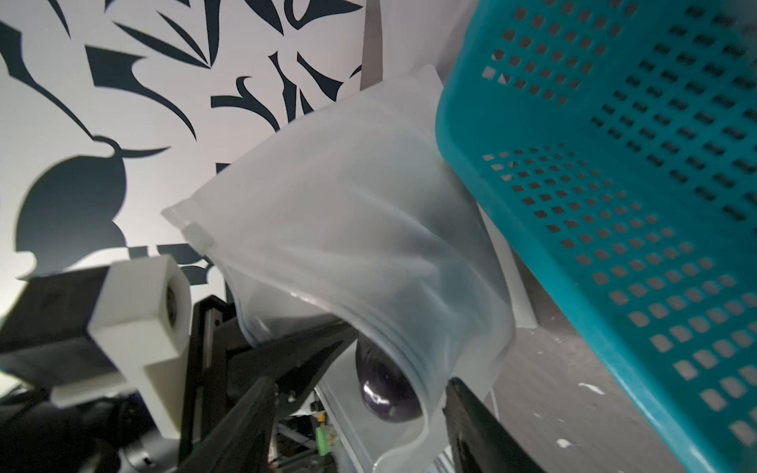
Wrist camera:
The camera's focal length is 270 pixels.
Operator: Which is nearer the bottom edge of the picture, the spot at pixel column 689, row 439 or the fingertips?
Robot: The spot at pixel column 689, row 439 is closer to the bottom edge than the fingertips.
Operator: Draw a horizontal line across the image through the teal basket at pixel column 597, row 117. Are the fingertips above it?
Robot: No.
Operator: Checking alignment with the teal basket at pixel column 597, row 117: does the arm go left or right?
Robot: Right for the teal basket at pixel column 597, row 117.
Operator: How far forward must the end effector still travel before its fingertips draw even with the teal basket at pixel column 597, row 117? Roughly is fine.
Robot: It's 0.15 metres.
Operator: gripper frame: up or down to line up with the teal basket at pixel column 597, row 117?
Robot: Move up.
